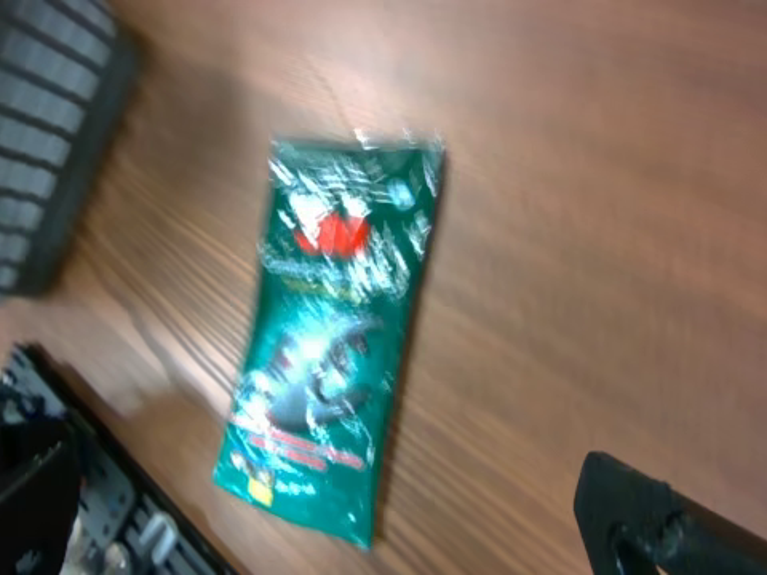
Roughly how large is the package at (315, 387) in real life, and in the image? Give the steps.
Physical span ≈ 29.5 cm
Edges: (292, 521), (360, 142)
Span in the image = √((360 - 292)² + (521 - 142)²) = 385 px
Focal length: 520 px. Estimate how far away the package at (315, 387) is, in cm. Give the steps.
Depth = focal length · physical span / span in the image = 520 · 29.5 / 385 = 39.8 cm
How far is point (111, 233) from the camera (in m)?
0.54
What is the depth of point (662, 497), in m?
0.07
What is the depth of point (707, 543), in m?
0.06
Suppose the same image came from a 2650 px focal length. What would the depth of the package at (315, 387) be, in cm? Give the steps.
Depth = focal length · physical span / span in the image = 2650 · 29.5 / 385 = 203.1 cm
